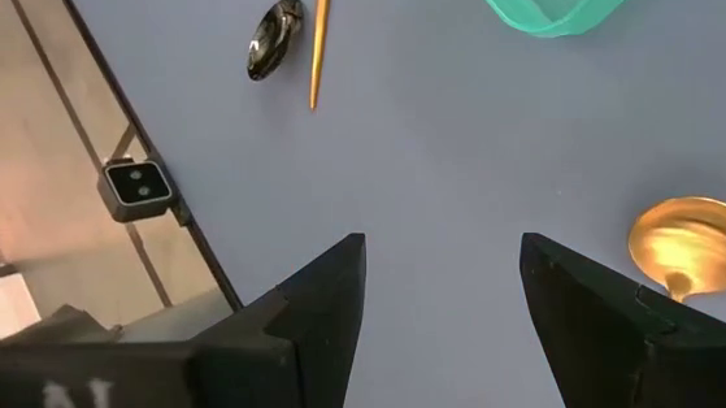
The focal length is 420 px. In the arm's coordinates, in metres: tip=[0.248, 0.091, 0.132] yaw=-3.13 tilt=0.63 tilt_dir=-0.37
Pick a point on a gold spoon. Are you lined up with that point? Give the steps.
Gold spoon: at (692, 248)
Where the gripper would land if lowered vertically: (577, 189)
Error right in the picture ≈ 0.052 m
Error up in the picture ≈ -0.021 m
Picture right, in the arm's axes = (cos(yaw), sin(yaw)) = (cos(-3.13), sin(-3.13)) = (-1.000, -0.012)
Picture up, in the arm's axes = (-sin(yaw), cos(yaw)) = (0.012, -1.000)
Move = error right × picture right + error up × picture up = 0.052 × (-1.000, -0.012) + (-0.021) × (0.012, -1.000) = (-0.052, 0.020) m
Target = tip + move = (0.248, 0.091) + (-0.052, 0.020) = (0.196, 0.111) m
Length of the move = √((-0.052)² + 0.020²) = 0.056 m
Lined up (within 0.02 m)? 0.056 ≥ 0.02, so no
